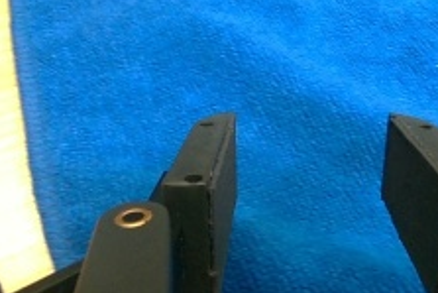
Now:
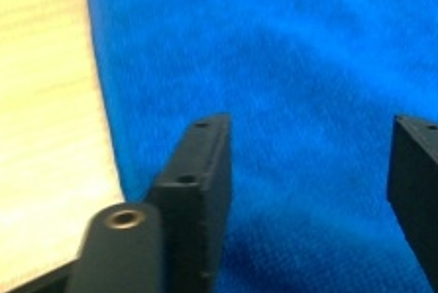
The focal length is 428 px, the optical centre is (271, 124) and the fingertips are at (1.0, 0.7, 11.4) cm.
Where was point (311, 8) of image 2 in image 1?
out of view
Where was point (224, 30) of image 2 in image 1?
[156, 21]
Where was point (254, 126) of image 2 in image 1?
[184, 124]
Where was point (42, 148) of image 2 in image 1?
out of view
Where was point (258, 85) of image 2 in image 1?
[190, 80]
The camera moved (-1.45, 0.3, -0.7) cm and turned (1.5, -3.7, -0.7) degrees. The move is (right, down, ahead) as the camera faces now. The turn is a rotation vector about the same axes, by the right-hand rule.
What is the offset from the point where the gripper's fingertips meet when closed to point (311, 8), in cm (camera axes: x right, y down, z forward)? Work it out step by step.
In image 1: out of view, so can't triangulate
Depth ≈ 18.8 cm
Right of the camera = (x - centre x) * depth / focal length = (311 - 271) * 18.8 / 428 = 1.8 cm
Down from the camera = (y - centre y) * depth / focal length = (8 - 124) * 18.8 / 428 = -5.1 cm
From the fingertips = (right, down, depth) - fingertips = (1.8, -5.1, 18.8) - (1.0, 0.7, 11.4) = (0.8, -5.8, 7.4) cm
Between the fingers? no
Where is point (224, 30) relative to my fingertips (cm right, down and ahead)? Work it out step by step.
In image 1: (156, 21)
Lens distortion: small
With the camera's turn undone = (156, 21) rotated by (-1.5, 3.7, 0.7) degrees = (187, 33)
Disparity in x = 187 - 224 = -37 px
Pixels from centre = 187 - 271 = -84 px
Depth = (focal length * move right - pixels from centre * move ahead) / disparity = (428 * (-1.45) - (-84) * (-0.7)) / (-37) = (-620.6 - 58.8) / (-37) = -679.4 / (-37) = 18.4 cm
Right of the camera = (x - centre x) * depth / focal length = (224 - 271) * 18.4 / 428 = -2.0 cm
Down from the camera = (y - centre y) * depth / focal length = (30 - 124) * 18.4 / 428 = -4.0 cm
From the fingertips = (right, down, depth) - fingertips = (-2.0, -4.0, 18.4) - (1.0, 0.7, 11.4) = (-3.0, -4.7, 7.0) cm
Between the fingers? no
